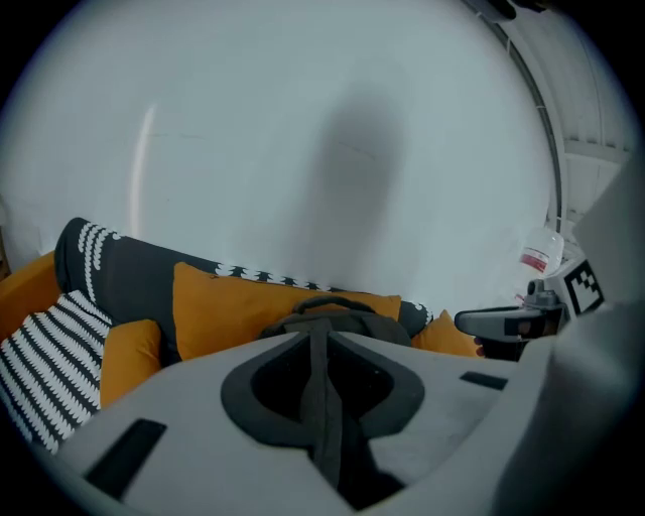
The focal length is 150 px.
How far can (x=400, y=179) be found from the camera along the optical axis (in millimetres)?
364

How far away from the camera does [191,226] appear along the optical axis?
315 mm

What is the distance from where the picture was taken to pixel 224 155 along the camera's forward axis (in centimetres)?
27.5

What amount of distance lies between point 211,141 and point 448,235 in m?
0.777

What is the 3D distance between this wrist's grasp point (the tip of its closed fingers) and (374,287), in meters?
0.402

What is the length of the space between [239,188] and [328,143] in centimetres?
23.2

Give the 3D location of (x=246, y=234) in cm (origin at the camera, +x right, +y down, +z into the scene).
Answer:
(-18.7, -5.8, 35.0)

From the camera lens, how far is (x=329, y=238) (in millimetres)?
391

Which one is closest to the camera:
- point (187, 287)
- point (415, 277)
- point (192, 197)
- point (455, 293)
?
point (187, 287)

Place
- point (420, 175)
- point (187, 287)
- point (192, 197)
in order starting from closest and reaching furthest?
point (187, 287)
point (192, 197)
point (420, 175)

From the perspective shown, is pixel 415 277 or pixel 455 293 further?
pixel 455 293

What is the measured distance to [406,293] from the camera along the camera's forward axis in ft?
1.691

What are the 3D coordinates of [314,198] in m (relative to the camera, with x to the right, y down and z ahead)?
(-0.018, -0.143, 0.349)

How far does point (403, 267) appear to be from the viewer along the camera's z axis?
0.472 metres

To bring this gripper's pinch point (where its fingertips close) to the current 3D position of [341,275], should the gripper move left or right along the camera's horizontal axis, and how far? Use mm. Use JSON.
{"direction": "right", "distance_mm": 46}

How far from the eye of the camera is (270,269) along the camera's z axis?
1.282 ft

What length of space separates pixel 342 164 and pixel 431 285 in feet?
1.827

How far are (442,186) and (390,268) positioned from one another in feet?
1.064

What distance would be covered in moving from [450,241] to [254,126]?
0.715m

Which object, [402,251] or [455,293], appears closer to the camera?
[402,251]

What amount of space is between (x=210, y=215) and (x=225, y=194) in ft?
0.217

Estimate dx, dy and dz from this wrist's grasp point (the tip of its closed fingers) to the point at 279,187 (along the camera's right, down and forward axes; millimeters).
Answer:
(-106, -215, 217)

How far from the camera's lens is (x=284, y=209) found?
0.346m

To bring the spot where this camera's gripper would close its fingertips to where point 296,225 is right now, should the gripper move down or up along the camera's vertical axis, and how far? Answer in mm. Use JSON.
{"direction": "up", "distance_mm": 134}

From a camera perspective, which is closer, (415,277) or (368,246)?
(368,246)

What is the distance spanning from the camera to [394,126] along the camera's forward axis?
0.307 meters

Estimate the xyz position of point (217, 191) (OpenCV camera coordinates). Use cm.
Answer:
(-24.8, -15.6, 30.1)
